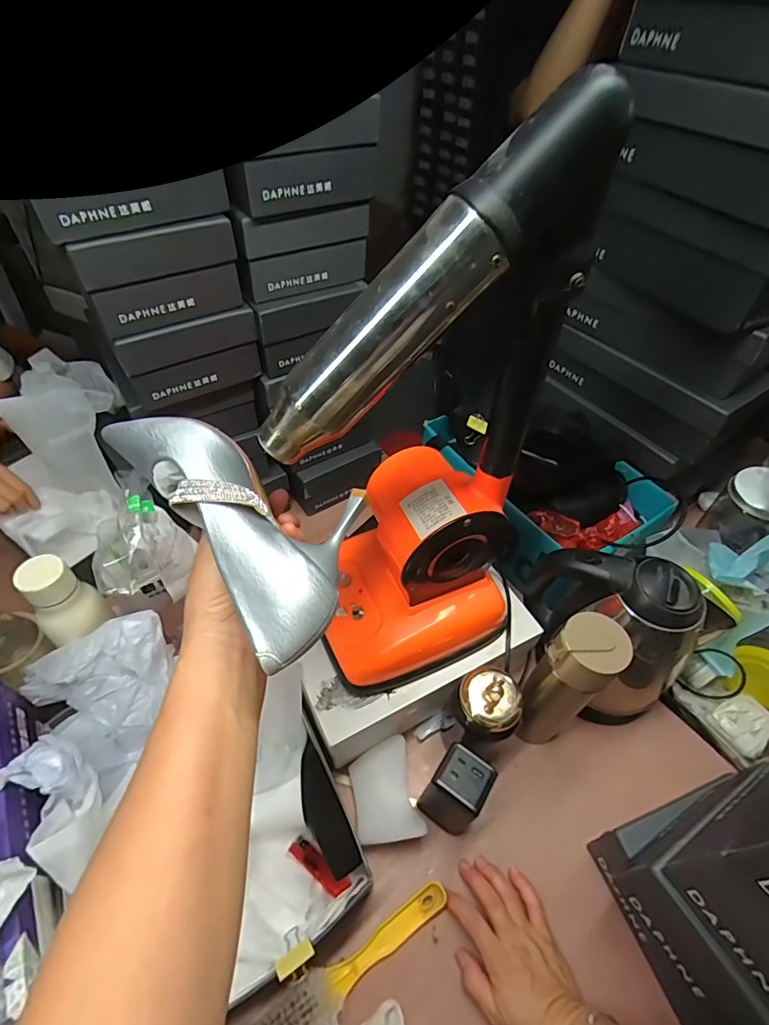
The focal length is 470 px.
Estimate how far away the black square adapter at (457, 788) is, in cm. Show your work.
Opposite edges: (478, 756), (436, 825)
Physical span ≈ 8.7 cm
Apparent span = √((478 - 436)² + (825 - 756)²) = 81 px
Depth = focal length × physical span / apparent span = 470 × 8.7 / 81 = 50.5 cm
